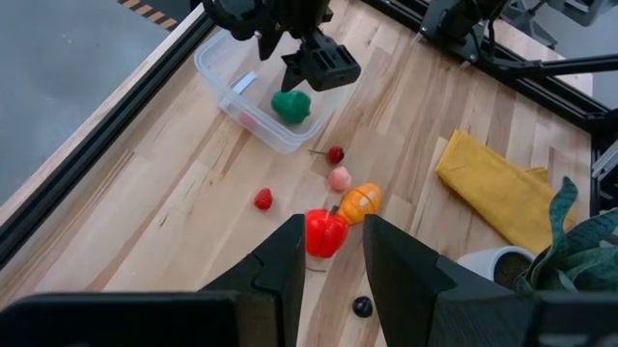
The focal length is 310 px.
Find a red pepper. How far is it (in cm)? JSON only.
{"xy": [324, 223], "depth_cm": 37.3}
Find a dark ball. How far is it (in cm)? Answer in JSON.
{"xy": [361, 305], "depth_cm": 37.9}
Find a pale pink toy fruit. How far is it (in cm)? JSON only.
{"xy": [340, 178], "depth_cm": 42.7}
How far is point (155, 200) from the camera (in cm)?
37.5
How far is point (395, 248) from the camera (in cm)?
7.8
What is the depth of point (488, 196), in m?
0.487
